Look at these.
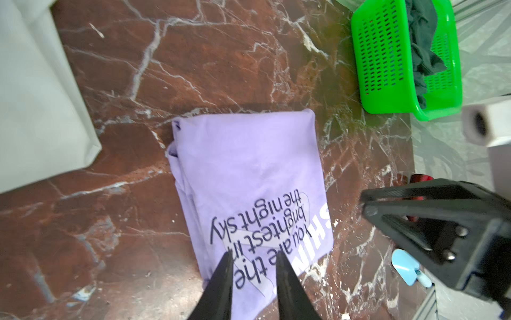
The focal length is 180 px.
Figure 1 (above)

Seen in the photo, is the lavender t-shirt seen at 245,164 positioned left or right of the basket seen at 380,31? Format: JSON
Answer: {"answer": "left"}
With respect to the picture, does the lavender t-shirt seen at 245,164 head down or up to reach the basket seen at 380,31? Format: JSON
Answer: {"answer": "up"}
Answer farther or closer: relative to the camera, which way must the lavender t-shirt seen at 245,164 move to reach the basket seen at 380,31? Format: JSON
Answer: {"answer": "farther"}
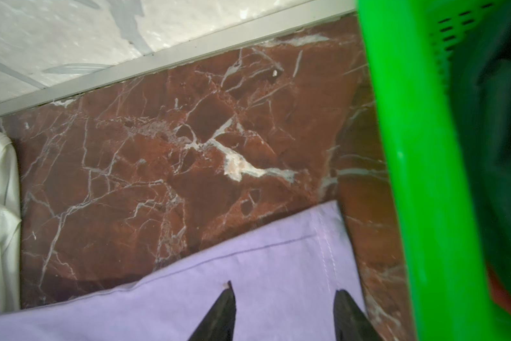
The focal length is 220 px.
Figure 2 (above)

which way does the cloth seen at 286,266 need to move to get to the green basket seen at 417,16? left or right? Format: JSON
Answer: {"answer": "right"}
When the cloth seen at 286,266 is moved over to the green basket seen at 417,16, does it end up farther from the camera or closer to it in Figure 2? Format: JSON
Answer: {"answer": "closer"}
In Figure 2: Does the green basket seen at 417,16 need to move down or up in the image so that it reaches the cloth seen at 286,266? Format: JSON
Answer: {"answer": "down"}
